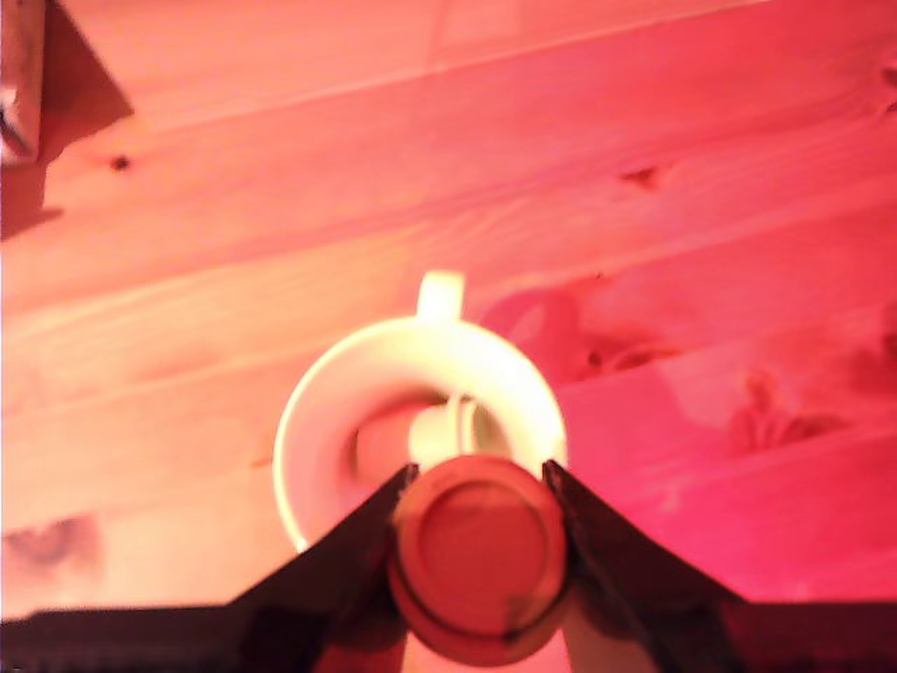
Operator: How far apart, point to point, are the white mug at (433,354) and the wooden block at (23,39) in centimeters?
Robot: about 26.1 centimetres
